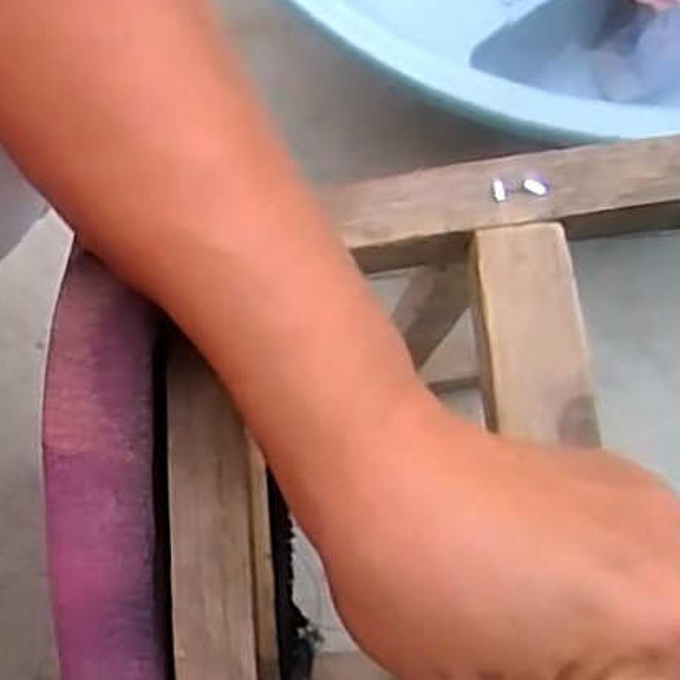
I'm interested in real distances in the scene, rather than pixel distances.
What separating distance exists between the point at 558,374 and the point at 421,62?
0.240 metres

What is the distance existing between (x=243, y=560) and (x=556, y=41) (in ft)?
1.561

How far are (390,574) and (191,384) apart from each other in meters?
0.087

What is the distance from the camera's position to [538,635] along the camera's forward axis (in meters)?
0.215

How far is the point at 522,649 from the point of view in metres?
0.216

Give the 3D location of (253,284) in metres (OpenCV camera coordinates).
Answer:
(-0.020, -0.013, 0.228)

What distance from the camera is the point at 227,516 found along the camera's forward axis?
0.909 ft

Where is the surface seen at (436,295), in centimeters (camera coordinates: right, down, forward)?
(3.5, -1.7, 40.1)

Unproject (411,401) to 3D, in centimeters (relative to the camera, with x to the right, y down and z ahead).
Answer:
(1.5, 1.4, 23.5)

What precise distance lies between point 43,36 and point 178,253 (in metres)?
0.059

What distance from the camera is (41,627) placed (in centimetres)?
55.3

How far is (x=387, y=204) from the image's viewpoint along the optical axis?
0.305 meters

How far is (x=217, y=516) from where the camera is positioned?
0.276m

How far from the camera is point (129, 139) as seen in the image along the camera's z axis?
227 millimetres

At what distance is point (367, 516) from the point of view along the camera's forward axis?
22.4 cm

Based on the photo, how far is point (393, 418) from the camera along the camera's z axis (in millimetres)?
231
